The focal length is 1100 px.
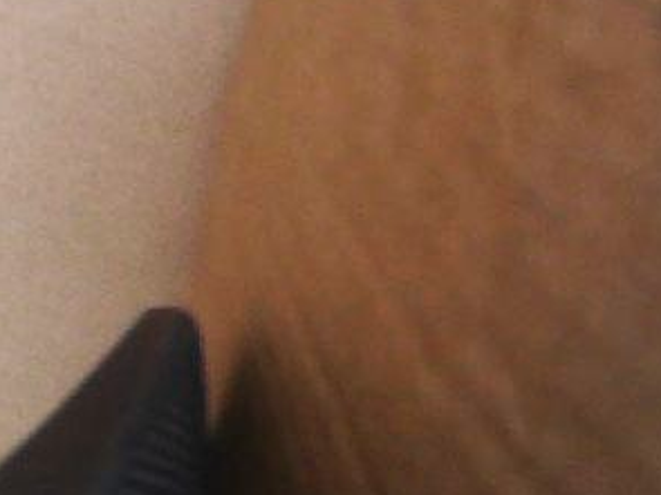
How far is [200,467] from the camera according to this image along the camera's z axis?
0.389 ft

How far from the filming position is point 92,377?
0.104 meters

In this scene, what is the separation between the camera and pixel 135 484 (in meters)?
0.093

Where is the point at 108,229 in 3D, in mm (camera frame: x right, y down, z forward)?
(-32, -3, 162)

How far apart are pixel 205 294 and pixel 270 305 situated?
2.4 cm

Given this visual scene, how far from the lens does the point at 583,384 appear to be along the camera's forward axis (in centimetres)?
8.4

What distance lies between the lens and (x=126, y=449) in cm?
9.2

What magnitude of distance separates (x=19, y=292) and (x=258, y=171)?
4.6 cm

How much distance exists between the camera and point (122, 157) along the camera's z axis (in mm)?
158

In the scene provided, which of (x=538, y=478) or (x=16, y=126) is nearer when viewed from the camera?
(x=538, y=478)

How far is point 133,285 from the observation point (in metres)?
0.165

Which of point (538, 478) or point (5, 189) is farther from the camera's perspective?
point (5, 189)

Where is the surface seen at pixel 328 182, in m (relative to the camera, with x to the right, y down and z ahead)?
(0.000, -0.007, 0.125)

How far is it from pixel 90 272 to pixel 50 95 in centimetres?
2.7

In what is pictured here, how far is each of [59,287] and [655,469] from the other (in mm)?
108

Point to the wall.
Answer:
[576, 106]

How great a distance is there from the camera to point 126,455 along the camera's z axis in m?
0.091
